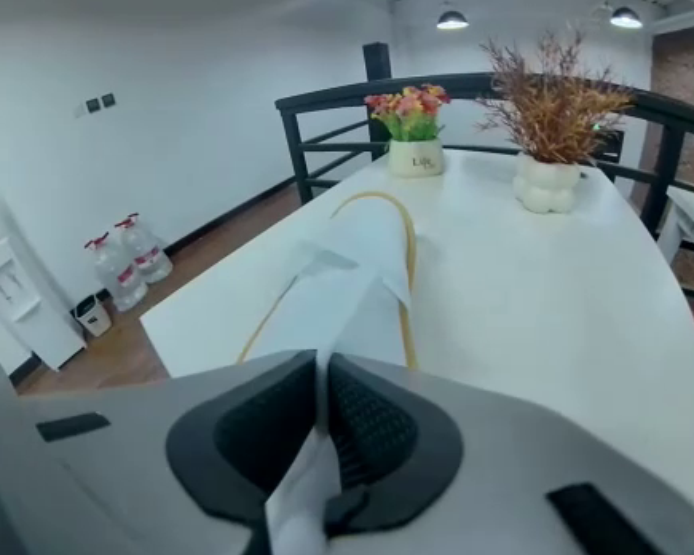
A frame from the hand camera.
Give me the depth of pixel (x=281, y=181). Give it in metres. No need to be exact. 2.91 metres
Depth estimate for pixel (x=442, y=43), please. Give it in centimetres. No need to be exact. 397 centimetres
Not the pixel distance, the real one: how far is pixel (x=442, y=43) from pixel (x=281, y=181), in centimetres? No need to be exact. 546 centimetres
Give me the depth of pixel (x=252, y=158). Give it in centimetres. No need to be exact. 242 centimetres
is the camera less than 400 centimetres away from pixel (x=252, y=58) yes
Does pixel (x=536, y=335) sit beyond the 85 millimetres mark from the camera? yes
